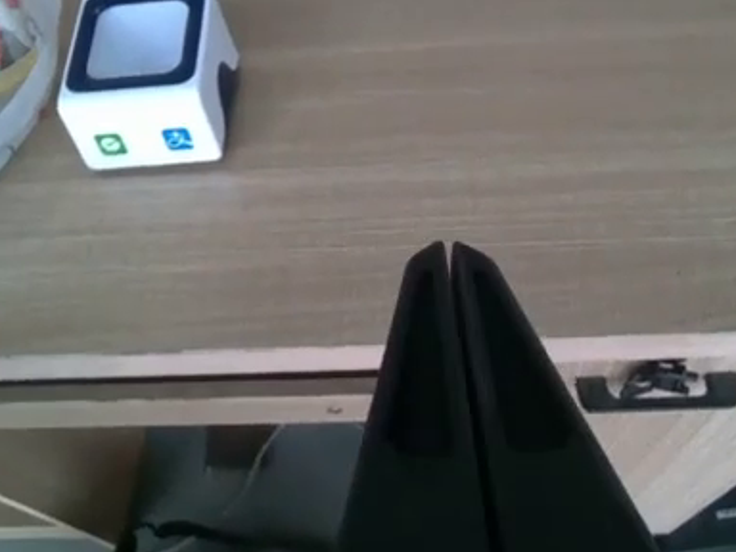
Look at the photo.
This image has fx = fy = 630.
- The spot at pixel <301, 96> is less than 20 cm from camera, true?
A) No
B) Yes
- A
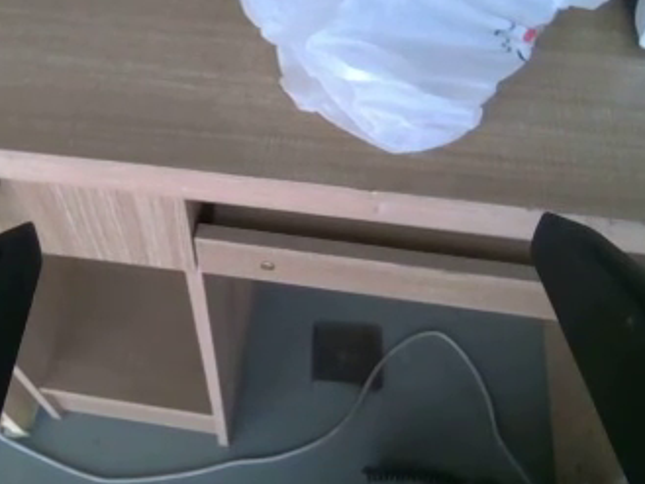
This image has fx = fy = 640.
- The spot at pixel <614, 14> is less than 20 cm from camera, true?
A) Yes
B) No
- B
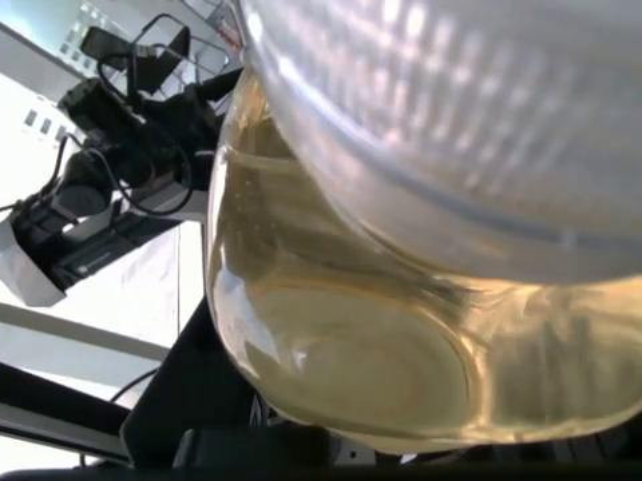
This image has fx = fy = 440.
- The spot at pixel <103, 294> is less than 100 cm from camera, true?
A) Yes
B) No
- B
